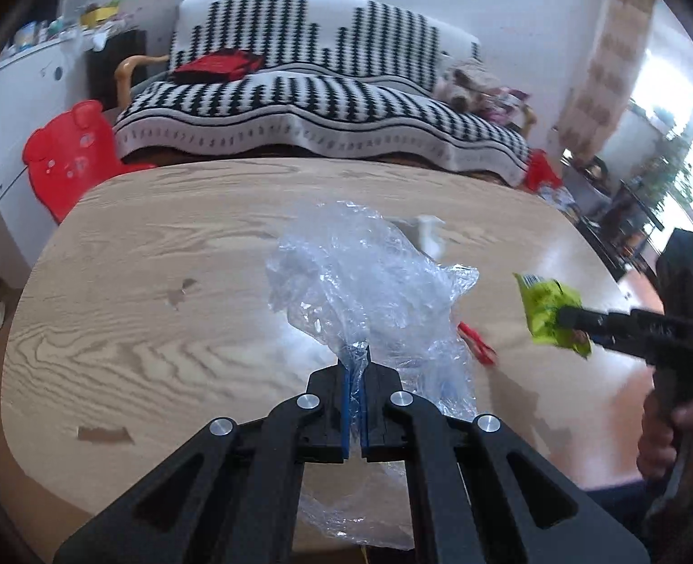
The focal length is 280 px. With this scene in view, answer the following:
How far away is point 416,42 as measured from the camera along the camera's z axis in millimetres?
968

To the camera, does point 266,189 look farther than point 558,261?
No

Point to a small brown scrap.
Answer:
[102, 433]

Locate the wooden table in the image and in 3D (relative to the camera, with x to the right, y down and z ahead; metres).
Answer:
[167,264], at (-0.208, -0.019, 0.274)

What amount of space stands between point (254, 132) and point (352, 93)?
1.158 feet

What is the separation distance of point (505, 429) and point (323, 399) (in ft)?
0.19

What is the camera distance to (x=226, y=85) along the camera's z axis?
0.68m

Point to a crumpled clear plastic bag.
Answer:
[366, 273]

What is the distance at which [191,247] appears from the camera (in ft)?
0.97

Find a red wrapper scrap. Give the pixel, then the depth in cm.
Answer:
(476,345), 28.0 cm

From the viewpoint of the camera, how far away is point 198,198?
0.35 metres

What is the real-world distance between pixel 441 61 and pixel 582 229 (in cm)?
121.6

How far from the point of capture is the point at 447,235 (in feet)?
1.31

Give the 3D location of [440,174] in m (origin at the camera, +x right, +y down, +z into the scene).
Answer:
(0.201, -0.229, 0.540)

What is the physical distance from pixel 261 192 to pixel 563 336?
41.0 cm

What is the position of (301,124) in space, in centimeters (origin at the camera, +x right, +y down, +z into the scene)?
(-13.7, -47.3, 73.3)

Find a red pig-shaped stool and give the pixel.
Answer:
[68, 150]

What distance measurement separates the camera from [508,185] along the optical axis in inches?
41.02

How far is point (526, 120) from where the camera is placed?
35.92 inches

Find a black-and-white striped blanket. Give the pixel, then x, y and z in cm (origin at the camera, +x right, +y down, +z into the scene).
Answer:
(312, 105), at (-10.4, -53.5, 71.9)

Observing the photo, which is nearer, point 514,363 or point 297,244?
point 297,244

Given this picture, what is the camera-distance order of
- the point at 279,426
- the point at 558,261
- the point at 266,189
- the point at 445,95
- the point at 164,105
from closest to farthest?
1. the point at 279,426
2. the point at 266,189
3. the point at 558,261
4. the point at 164,105
5. the point at 445,95

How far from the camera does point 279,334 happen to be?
25.2cm
